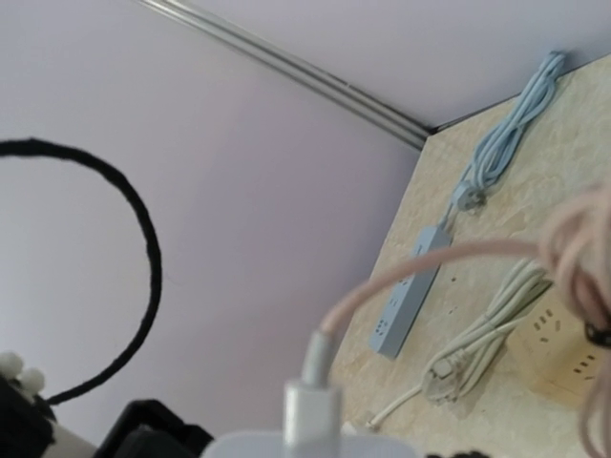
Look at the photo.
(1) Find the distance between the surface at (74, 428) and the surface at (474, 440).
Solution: 61.7 cm
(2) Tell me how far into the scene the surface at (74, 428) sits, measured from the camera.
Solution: 70.7 cm
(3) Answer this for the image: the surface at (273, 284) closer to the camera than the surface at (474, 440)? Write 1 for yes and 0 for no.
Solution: 0
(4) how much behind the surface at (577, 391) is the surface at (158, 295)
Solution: 46.2 cm
